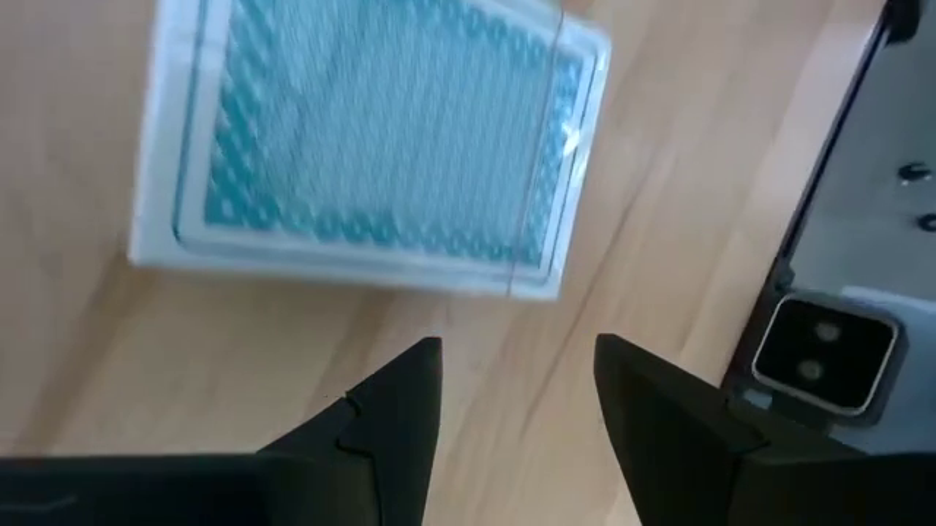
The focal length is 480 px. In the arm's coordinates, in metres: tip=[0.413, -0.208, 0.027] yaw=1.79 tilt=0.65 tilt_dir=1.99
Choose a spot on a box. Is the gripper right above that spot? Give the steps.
Box: pixel (383, 139)
Going straight down, the gripper lands at: (457, 323)
Error right in the image ≈ -0.029 m
Error up in the image ≈ 0.046 m
Image right, in the arm's axes = (cos(yaw), sin(yaw)) = (cos(1.79), sin(1.79)) = (-0.217, 0.976)
Image up, in the arm's axes = (-sin(yaw), cos(yaw)) = (-0.976, -0.217)
Move = error right × image right + error up × image up = -0.029 × (-0.217, 0.976) + 0.046 × (-0.976, -0.217) = (-0.039, -0.038) m
New position = tip + move = (0.413, -0.208) + (-0.039, -0.038) = (0.374, -0.246) m
Distance to move = √((-0.039)² + (-0.038)²) = 0.054 m
Lined up (within 0.02 m)? 0.054 ≥ 0.02, so no
